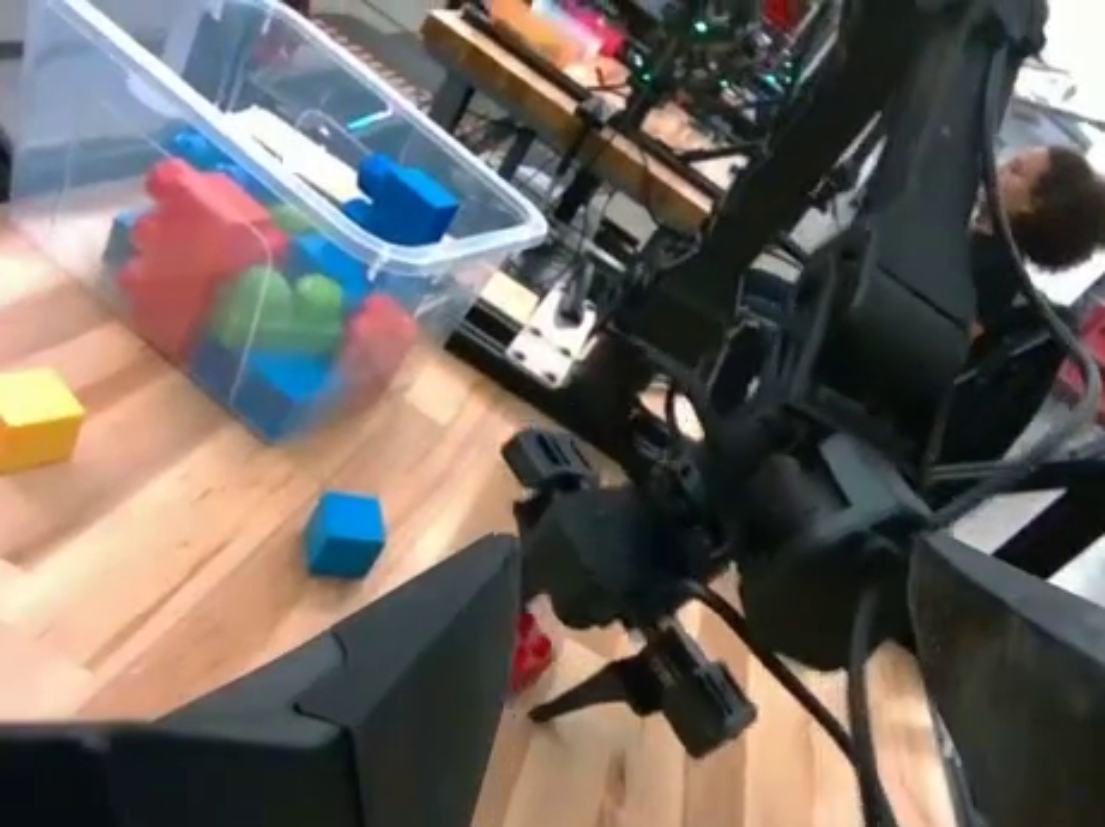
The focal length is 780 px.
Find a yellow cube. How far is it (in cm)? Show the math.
Position in the image: (20, 427)
Opposite edges: (17, 371), (27, 467)
Size in the image = √((27 − 17)² + (467 − 371)²) = 97 px
Real size ≈ 4.1 cm
Depth = focal length × real size / size in the image = 780 × 4.1 / 97 = 33.0 cm
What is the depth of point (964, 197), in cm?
34.4
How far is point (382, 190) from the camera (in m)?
0.474
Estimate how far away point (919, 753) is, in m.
0.578
